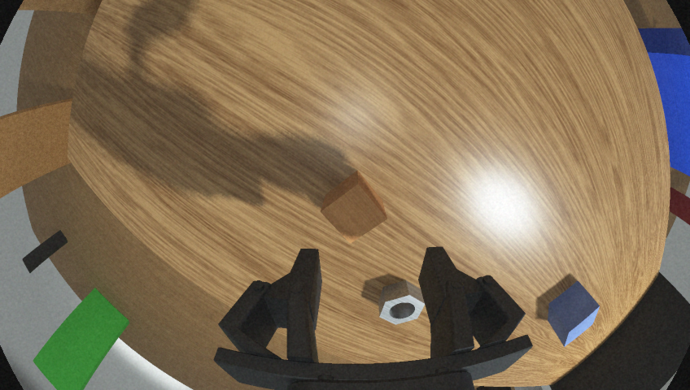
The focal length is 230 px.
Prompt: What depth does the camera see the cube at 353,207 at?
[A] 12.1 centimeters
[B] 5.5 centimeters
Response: [A]

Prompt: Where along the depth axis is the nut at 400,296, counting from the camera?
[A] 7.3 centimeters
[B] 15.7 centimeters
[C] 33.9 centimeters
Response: [B]

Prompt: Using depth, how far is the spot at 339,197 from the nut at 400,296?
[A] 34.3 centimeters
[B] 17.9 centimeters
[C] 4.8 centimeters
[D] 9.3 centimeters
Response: [D]

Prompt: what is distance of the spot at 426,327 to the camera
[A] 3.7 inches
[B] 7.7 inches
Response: [B]

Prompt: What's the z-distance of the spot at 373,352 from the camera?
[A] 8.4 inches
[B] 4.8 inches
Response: [A]

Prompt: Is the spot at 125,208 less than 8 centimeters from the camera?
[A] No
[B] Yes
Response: [A]

